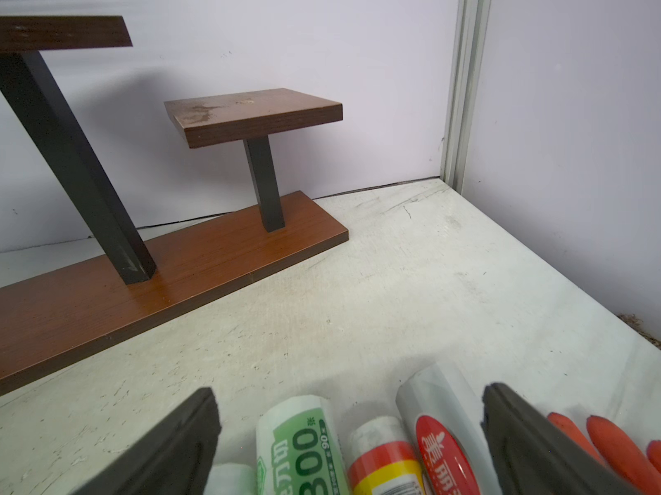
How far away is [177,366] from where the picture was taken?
25.6 centimetres

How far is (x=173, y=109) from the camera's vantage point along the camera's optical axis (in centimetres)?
30.5

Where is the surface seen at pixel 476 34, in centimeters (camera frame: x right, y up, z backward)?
(22.2, 30.1, -40.1)

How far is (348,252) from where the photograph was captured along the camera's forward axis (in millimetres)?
367

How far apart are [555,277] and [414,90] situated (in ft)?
1.090

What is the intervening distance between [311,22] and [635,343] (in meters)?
0.491

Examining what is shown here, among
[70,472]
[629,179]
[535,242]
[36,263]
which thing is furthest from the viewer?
[36,263]

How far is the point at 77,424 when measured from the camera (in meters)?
0.224

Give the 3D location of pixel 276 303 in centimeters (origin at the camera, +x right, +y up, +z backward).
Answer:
(-5.7, -5.6, -30.5)

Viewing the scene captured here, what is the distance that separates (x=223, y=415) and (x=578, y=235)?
405 millimetres

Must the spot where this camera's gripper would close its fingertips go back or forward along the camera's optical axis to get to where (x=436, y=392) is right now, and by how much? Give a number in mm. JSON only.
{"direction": "forward", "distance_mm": 67}

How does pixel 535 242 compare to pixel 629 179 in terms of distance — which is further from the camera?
pixel 535 242

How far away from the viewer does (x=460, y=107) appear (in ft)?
1.478

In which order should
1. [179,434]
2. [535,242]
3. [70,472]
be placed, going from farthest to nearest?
1. [535,242]
2. [70,472]
3. [179,434]

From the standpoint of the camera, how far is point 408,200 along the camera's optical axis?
46.9cm

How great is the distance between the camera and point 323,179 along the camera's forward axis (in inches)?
19.38

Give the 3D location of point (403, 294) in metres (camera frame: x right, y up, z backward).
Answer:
(0.080, -0.047, -0.297)

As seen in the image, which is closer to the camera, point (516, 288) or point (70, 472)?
point (70, 472)

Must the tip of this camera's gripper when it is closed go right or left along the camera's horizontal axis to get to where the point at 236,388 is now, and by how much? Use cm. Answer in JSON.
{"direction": "left", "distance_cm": 8.2}

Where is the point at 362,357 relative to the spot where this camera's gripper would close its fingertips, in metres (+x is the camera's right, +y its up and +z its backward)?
(0.022, -0.040, -0.147)

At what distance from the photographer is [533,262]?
1.047 feet

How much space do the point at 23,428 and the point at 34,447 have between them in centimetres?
2.4

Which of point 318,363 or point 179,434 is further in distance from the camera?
point 318,363

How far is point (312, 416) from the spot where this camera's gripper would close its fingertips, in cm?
8.5

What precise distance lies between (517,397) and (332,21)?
1.494 ft

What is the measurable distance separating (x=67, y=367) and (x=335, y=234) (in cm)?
29.1

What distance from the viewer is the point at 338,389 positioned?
8.77 inches
